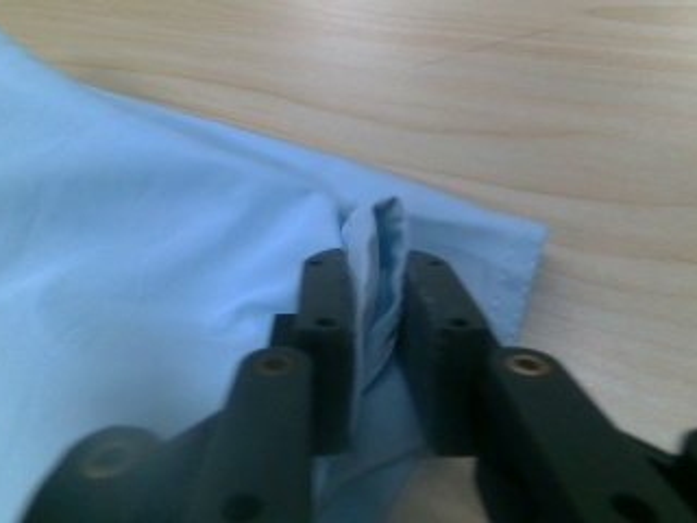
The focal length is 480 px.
lens-to-pixel (14, 238) distance:
16 centimetres
pixel (606, 88) range from camera:
14 centimetres
distance from pixel (606, 88) to pixel (377, 458):
12 centimetres
depth to pixel (447, 293):
8 centimetres
point-to-point distance pixel (149, 101)–pixel (14, 238):
7 centimetres
spatial distance pixel (643, 177) to pixel (447, 293):
8 centimetres
pixel (149, 101) farther than pixel (377, 458) by:
10 centimetres
